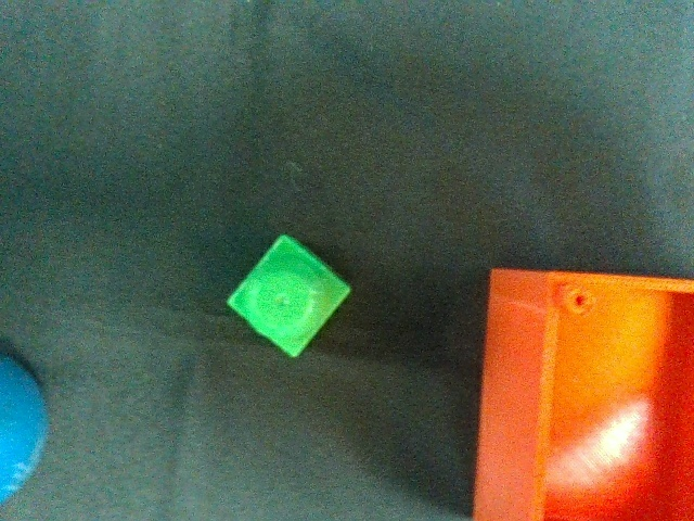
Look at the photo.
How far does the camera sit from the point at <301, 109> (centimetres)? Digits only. 26.7
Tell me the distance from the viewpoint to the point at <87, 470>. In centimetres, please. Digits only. 26.8
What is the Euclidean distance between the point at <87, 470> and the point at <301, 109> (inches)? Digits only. 6.7
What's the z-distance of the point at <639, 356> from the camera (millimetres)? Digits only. 263
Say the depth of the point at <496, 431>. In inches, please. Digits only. 9.4
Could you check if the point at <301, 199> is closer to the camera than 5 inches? no
